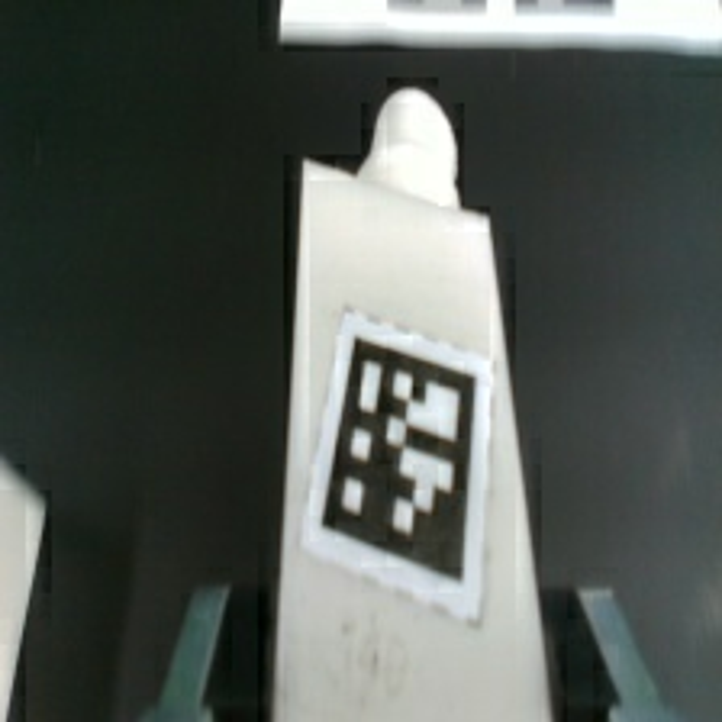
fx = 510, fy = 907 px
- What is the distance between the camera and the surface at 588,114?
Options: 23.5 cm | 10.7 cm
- 23.5 cm
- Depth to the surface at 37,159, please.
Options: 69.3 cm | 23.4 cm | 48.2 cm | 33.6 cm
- 23.4 cm
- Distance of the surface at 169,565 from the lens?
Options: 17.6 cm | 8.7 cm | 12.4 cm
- 17.6 cm
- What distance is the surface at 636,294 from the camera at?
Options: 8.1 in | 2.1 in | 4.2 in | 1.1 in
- 8.1 in
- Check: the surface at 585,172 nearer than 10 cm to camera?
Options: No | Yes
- No
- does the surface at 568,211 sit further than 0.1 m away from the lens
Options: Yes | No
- Yes
